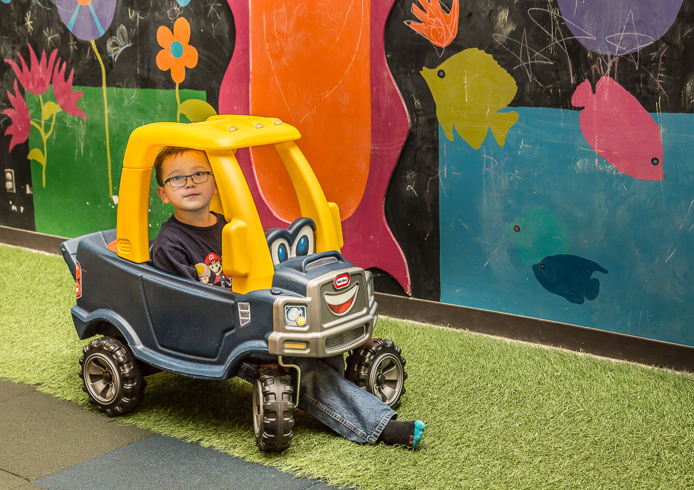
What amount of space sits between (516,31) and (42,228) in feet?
11.8

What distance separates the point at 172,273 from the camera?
250 centimetres

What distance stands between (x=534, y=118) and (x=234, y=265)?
1.51 metres

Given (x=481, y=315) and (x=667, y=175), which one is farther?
(x=481, y=315)

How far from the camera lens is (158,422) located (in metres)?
2.55

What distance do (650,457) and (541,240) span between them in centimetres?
112

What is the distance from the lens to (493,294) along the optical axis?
3334 millimetres

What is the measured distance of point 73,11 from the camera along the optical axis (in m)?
4.60

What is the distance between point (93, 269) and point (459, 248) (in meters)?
1.64

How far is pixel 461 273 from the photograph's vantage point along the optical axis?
3410 millimetres

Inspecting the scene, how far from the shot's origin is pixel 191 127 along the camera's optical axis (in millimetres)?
2330

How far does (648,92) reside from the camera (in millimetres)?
2771

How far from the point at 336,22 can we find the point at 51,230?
8.81 feet

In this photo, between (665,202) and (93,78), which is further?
(93,78)

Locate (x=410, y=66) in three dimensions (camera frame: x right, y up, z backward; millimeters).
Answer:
(294, 827, -3340)

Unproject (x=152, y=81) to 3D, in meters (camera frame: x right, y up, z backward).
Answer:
(-1.17, 0.98, -4.33)

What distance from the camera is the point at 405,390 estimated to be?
2.67 m

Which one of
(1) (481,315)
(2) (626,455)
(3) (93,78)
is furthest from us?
(3) (93,78)

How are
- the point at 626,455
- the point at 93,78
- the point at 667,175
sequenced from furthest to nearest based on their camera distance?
1. the point at 93,78
2. the point at 667,175
3. the point at 626,455

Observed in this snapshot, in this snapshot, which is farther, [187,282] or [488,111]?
[488,111]

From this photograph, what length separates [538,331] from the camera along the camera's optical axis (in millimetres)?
3225

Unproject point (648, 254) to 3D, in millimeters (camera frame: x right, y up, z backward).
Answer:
(1213, -40, -2895)

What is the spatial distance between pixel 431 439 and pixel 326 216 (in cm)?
86
